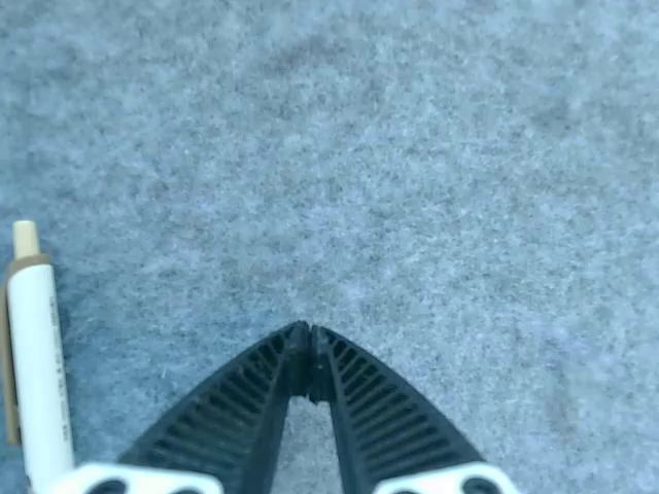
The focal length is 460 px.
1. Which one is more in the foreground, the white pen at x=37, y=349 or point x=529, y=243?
white pen at x=37, y=349
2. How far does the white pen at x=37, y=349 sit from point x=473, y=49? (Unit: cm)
15.8
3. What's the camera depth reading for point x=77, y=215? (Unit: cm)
13.4
